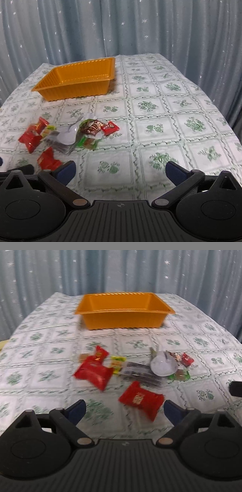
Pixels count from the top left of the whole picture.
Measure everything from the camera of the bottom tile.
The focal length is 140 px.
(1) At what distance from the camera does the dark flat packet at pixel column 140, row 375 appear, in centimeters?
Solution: Approximately 24.2 cm
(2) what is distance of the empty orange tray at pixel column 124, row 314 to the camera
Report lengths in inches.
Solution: Approximately 13.4 in
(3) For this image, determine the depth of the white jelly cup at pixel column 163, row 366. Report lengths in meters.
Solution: Approximately 0.247 m
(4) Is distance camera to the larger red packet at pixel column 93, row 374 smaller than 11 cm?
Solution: No
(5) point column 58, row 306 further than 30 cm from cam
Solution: Yes
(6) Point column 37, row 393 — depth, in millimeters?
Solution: Approximately 232 mm
